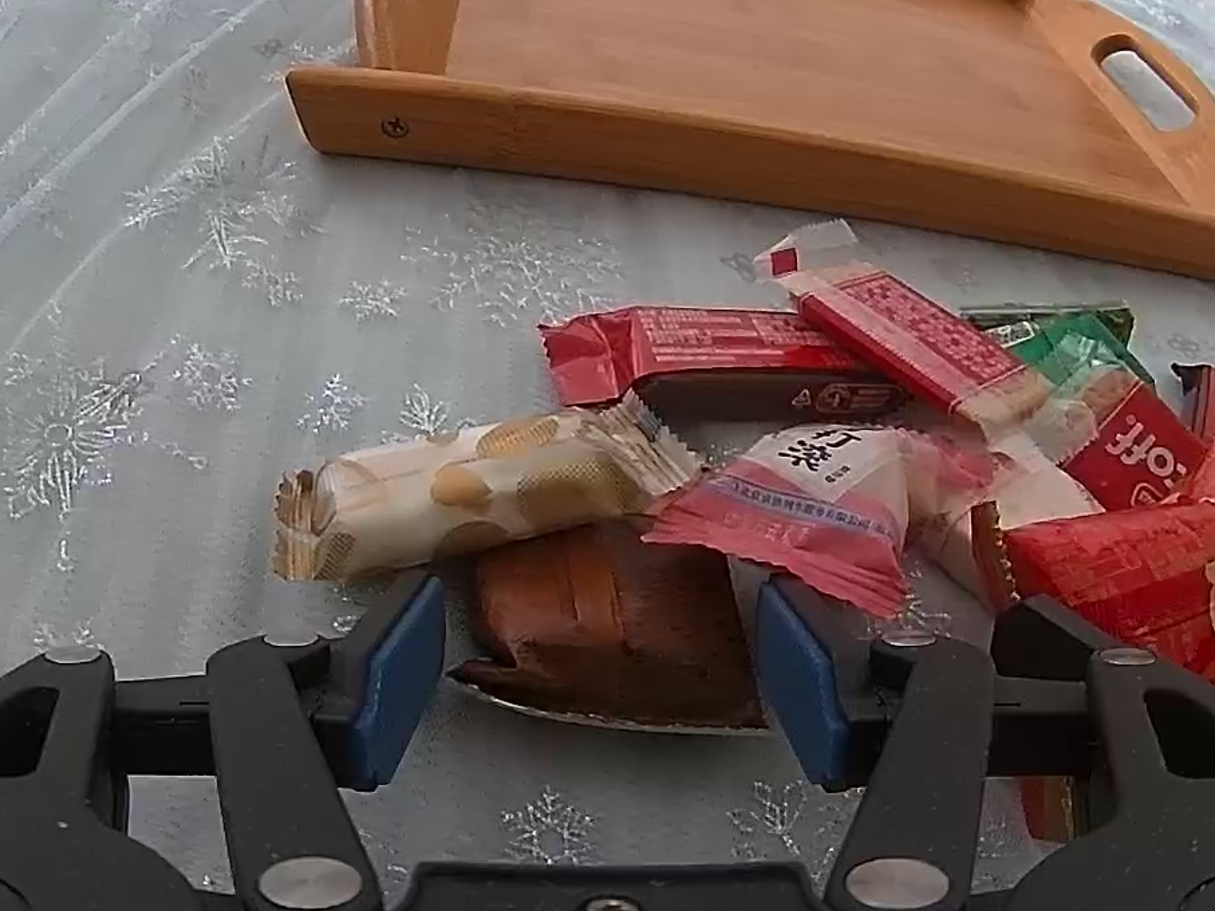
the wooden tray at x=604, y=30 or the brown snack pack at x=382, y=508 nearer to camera The nearer one is the brown snack pack.
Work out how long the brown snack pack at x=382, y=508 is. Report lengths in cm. around 7.8 cm
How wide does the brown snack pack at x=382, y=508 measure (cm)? I'd say 2.2 cm.
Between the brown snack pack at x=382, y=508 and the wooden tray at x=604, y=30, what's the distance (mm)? About 247 mm, straight-line.
